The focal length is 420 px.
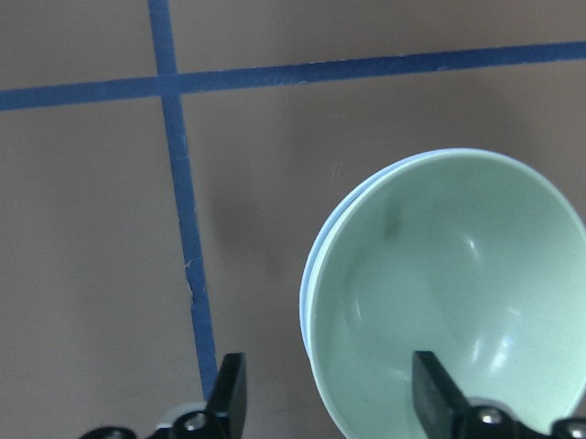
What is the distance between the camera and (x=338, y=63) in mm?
221

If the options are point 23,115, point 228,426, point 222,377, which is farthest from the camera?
point 23,115

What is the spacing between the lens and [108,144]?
218 millimetres

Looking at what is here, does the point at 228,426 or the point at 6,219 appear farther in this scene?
the point at 6,219

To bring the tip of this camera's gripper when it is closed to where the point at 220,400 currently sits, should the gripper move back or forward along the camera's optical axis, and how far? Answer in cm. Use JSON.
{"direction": "back", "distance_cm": 4.0}

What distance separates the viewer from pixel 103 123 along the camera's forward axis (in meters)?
0.22

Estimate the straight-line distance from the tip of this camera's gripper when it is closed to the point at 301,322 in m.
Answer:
0.07

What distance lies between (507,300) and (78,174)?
233 millimetres

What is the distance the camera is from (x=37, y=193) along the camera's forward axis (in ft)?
0.72

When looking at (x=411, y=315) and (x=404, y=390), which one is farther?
(x=411, y=315)

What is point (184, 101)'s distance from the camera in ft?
0.71

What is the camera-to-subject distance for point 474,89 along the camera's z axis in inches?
9.01

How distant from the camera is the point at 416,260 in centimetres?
23.2

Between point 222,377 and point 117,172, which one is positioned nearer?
point 222,377

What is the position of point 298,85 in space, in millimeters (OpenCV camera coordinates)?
(2, -71, 221)

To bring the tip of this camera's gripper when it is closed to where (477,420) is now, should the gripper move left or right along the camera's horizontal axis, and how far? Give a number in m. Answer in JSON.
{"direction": "right", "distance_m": 0.034}

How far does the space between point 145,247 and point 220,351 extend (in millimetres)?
72

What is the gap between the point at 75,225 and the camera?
223 mm

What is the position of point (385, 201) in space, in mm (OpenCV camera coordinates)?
(45, -10, 212)

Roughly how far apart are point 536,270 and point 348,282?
0.09m

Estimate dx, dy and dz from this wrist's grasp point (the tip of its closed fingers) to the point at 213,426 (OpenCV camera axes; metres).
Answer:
(-0.033, -0.006, -0.053)

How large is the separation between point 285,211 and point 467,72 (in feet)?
0.40

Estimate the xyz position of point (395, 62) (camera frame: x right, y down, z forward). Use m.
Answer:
(0.052, -0.084, 0.223)

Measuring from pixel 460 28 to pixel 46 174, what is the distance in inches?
9.00

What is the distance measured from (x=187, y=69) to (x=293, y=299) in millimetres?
135

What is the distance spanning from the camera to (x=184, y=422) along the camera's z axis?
109mm

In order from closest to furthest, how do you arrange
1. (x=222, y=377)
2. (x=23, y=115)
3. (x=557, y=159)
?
(x=222, y=377) → (x=23, y=115) → (x=557, y=159)
